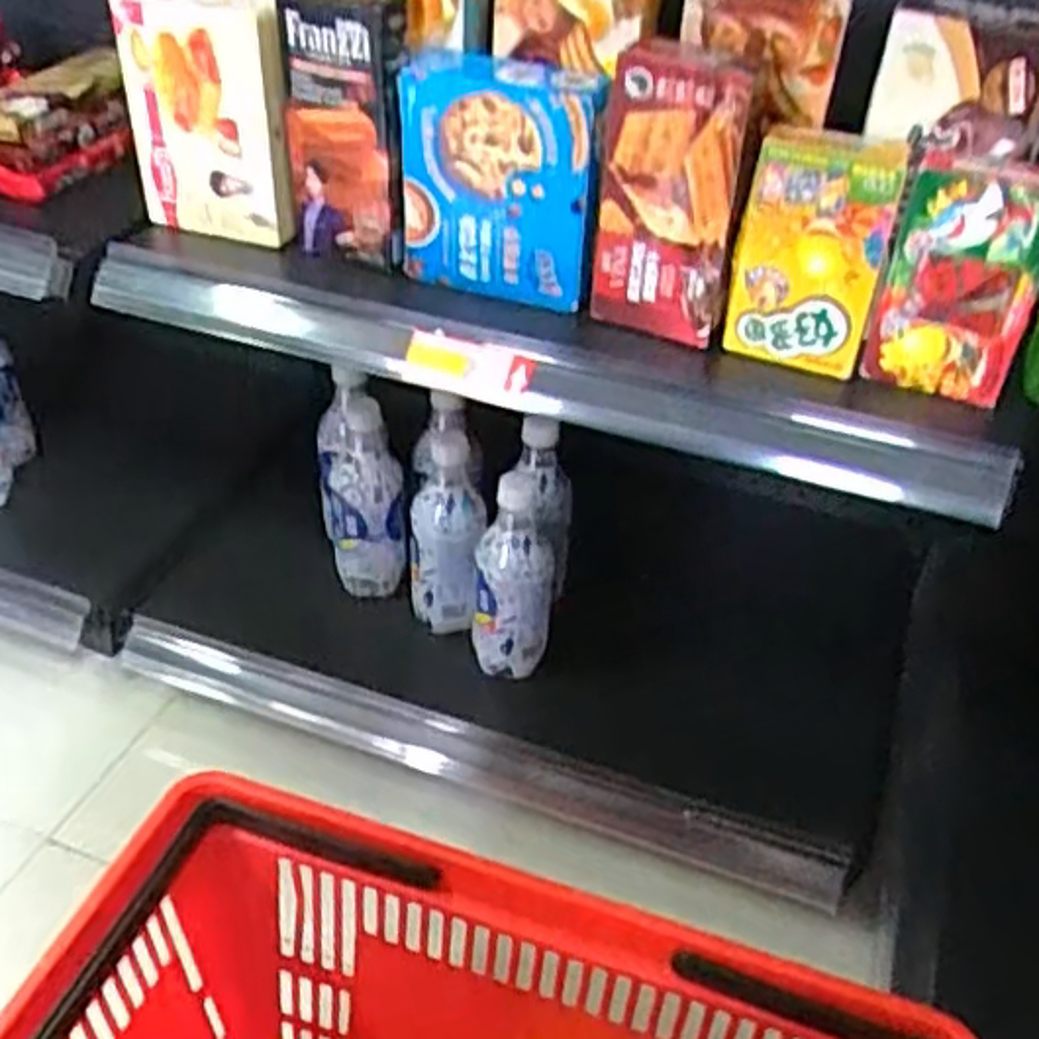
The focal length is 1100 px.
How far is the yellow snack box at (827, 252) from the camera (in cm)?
75.9
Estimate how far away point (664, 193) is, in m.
0.745
